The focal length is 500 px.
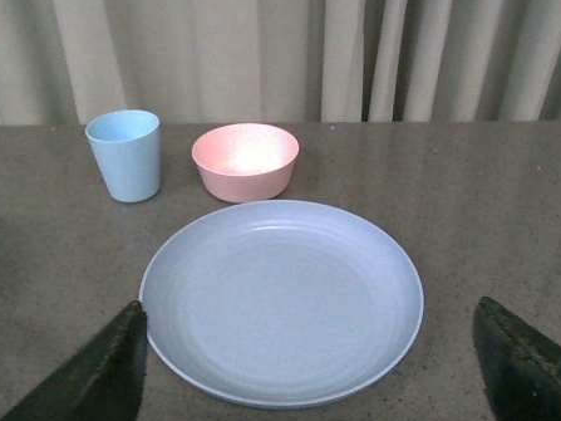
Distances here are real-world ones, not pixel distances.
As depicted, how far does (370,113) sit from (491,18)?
19.6 centimetres

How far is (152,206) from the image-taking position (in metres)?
0.55

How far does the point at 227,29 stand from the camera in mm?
634

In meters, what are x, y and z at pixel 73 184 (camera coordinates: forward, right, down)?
(0.588, -0.247, -0.032)

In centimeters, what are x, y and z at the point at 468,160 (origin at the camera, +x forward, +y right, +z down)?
(63.7, 23.8, -6.4)

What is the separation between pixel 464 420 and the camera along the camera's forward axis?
33.9 centimetres

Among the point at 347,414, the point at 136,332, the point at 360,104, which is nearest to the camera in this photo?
the point at 136,332

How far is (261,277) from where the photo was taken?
0.44 m

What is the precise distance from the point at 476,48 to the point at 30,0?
597mm

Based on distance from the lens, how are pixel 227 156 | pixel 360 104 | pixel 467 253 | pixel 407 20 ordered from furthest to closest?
1. pixel 360 104
2. pixel 407 20
3. pixel 227 156
4. pixel 467 253

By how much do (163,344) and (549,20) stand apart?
61.3 centimetres

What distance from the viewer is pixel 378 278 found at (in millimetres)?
431

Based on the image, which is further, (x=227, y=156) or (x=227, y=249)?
(x=227, y=156)

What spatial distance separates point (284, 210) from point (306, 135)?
231 millimetres

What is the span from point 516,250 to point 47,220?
1.575 ft

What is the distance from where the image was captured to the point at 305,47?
0.68m

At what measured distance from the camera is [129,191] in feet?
1.78

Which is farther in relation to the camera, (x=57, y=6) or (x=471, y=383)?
(x=57, y=6)

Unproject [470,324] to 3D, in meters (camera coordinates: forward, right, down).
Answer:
(0.407, 0.152, 0.092)

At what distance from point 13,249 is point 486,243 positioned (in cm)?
46.7

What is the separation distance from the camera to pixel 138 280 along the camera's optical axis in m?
0.45

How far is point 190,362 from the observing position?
0.36 meters

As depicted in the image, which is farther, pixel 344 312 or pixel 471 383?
pixel 344 312
